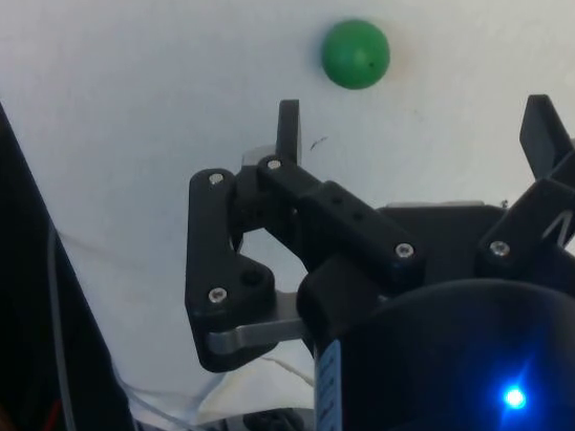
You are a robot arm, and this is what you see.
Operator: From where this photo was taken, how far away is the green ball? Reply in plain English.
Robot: That's 38.9 cm.
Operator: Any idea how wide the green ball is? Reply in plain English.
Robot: 4.2 cm wide.
